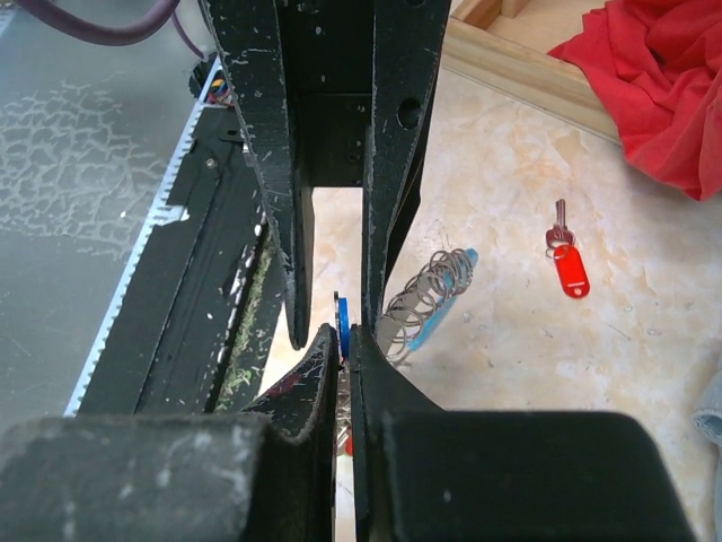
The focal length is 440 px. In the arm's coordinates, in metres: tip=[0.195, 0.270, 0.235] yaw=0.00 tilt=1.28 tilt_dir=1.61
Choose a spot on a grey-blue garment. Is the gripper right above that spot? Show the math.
Grey-blue garment: pixel (707, 412)
Spot straight below the gripper: (385, 409)
Error right in the picture ≈ 0.210 m
Error up in the picture ≈ -0.011 m
Picture right, in the arm's axes = (cos(yaw), sin(yaw)) = (cos(0.00), sin(0.00)) = (1.000, 0.000)
Picture up, in the arm's axes = (-sin(yaw), cos(yaw)) = (0.000, 1.000)
Move = error right × picture right + error up × picture up = 0.210 × (1.000, 0.000) + (-0.011) × (0.000, 1.000) = (0.210, -0.011) m
New position = tip + move = (0.195, 0.270) + (0.210, -0.011) = (0.405, 0.259) m
Distance to move = √(0.210² + (-0.011)²) = 0.210 m
Lined up (within 0.02 m)? 0.210 ≥ 0.02, so no
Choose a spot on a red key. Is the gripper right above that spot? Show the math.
Red key: pixel (568, 259)
Spot straight below the gripper: (385, 409)
Error right in the picture ≈ 0.162 m
Error up in the picture ≈ 0.123 m
Picture right, in the arm's axes = (cos(yaw), sin(yaw)) = (cos(0.00), sin(0.00)) = (1.000, 0.000)
Picture up, in the arm's axes = (-sin(yaw), cos(yaw)) = (0.000, 1.000)
Move = error right × picture right + error up × picture up = 0.162 × (1.000, 0.000) + 0.123 × (0.000, 1.000) = (0.162, 0.123) m
New position = tip + move = (0.195, 0.270) + (0.162, 0.123) = (0.357, 0.393) m
Distance to move = √(0.162² + 0.123²) = 0.203 m
Lined up (within 0.02 m)? 0.203 ≥ 0.02, so no
